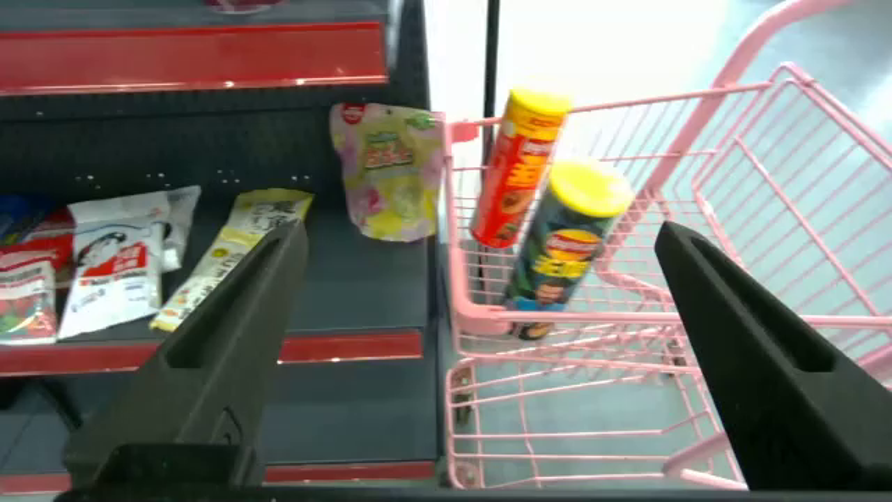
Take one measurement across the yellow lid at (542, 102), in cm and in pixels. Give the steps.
Actual size ≈ 5.9 cm
Opposite edges: (511, 97), (570, 108)
Apparent size = √((570 − 511)² + (108 − 97)²) = 60 px
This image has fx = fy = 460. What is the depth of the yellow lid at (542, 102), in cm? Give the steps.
Distance = focal length × actual size ÷ apparent size = 460 × 5.9 ÷ 60 = 45.2 cm
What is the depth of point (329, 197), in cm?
79.7
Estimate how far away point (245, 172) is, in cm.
77.4
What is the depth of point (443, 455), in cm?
91.2
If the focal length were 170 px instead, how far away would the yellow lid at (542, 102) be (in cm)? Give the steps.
Distance = focal length × actual size ÷ apparent size = 170 × 5.9 ÷ 60 = 16.7 cm
